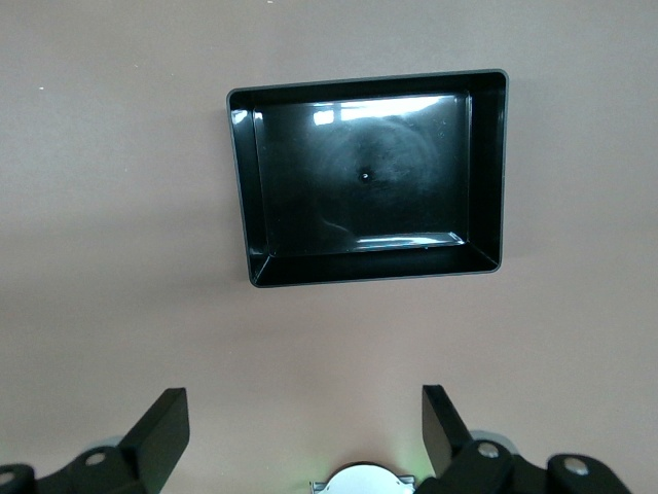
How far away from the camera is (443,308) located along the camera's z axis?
623 mm

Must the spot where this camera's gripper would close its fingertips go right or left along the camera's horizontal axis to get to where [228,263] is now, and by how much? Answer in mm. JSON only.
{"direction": "left", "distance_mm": 147}

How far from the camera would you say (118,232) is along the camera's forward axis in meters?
0.60

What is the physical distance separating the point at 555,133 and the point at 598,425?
0.50 metres

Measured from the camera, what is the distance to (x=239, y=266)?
0.61 metres

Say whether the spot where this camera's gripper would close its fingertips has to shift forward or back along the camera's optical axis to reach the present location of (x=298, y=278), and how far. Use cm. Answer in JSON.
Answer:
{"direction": "forward", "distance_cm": 36.7}

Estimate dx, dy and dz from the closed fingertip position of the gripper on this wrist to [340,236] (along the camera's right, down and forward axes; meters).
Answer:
(0.025, -0.078, 0.433)

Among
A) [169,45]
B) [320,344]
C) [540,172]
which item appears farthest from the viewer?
[320,344]

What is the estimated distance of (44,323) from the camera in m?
0.64

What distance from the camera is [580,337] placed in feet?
2.07

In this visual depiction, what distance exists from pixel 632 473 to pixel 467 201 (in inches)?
23.05

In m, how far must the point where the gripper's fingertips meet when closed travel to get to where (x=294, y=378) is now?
0.52

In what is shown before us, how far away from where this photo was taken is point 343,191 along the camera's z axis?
0.58 metres

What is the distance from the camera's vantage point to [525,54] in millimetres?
524

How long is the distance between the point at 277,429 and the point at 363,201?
422mm

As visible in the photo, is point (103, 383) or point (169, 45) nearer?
point (169, 45)

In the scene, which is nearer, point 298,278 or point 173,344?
point 298,278

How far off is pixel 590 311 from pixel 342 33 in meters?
0.56

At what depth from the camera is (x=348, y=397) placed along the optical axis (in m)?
0.67

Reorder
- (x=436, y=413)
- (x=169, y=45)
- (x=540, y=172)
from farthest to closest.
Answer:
(x=540, y=172) > (x=169, y=45) > (x=436, y=413)

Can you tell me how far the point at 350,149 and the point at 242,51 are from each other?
0.638 ft

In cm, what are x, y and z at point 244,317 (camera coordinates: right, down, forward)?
(-13.9, 11.0, 63.4)

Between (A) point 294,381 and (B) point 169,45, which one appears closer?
(B) point 169,45

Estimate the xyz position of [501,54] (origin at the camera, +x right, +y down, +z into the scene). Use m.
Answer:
(0.226, -0.259, 0.525)

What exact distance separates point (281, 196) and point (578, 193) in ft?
1.41

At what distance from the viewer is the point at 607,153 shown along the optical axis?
0.56 meters

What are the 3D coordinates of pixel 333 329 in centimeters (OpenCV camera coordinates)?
(0.3, 13.0, 63.6)
